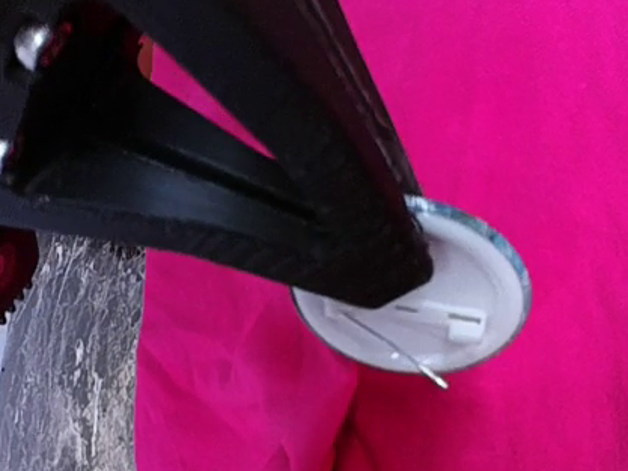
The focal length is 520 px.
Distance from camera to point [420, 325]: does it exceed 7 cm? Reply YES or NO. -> YES
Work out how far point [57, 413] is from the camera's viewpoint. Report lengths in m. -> 0.275 m
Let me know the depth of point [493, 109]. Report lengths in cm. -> 15.1 cm
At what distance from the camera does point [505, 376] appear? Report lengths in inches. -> 4.7 in
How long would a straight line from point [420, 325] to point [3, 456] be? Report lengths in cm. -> 37.7 cm
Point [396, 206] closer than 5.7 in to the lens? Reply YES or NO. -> YES
